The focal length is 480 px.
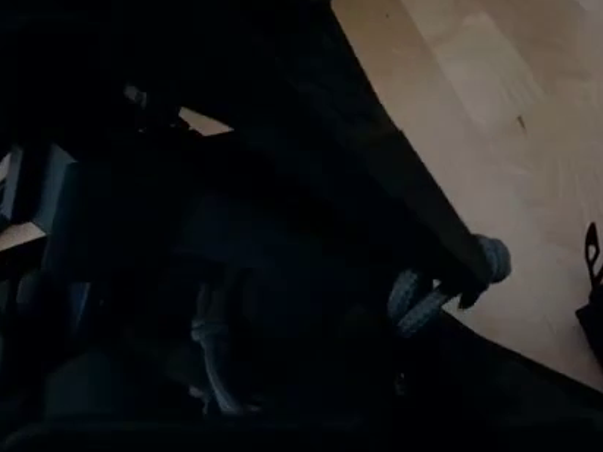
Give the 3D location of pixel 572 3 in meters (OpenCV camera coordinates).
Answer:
(0.169, -0.139, 0.278)

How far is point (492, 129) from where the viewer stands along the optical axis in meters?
0.271

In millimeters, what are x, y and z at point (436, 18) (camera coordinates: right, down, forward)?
(102, -157, 349)

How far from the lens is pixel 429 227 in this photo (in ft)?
0.270

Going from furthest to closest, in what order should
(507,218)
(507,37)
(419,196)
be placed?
(507,37) → (507,218) → (419,196)

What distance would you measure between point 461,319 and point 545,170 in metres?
0.091

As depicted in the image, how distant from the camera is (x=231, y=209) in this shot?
3.71 inches

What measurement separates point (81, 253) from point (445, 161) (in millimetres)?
230

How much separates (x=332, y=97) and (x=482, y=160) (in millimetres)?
207

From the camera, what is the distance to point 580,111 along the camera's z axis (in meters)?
0.241

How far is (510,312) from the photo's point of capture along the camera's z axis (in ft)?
0.711

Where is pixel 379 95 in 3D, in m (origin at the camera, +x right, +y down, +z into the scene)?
(0.058, -0.096, 0.346)

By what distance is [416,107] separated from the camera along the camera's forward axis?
0.318 meters

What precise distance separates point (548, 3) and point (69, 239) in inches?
12.46

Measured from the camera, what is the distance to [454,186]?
269mm

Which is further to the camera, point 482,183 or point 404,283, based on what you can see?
point 482,183

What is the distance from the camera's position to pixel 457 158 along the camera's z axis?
27.7 cm

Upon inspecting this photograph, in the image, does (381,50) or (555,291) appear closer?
(555,291)

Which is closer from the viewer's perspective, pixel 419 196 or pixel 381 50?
pixel 419 196

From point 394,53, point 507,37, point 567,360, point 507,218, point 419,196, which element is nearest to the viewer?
point 419,196

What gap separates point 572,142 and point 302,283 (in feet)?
0.672

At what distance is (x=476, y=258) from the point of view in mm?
86
